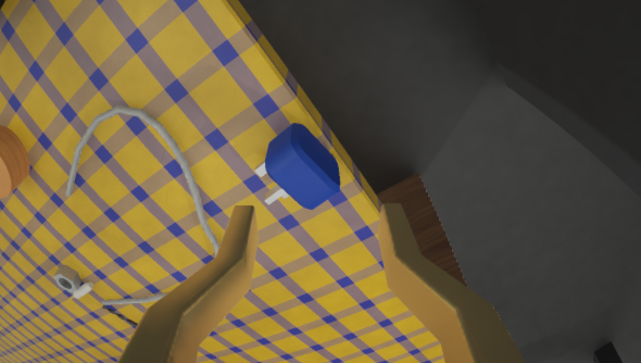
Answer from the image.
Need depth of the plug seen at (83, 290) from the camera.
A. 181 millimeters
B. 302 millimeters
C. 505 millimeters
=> B
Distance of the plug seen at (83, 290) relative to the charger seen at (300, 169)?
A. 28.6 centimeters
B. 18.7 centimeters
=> A
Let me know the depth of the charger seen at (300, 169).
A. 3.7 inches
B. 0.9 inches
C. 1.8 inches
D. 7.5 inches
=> D
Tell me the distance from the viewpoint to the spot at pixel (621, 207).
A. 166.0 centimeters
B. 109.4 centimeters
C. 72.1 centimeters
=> B
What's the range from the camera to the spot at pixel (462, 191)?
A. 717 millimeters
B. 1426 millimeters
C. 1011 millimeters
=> C
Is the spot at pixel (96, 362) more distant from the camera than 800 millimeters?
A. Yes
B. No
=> B
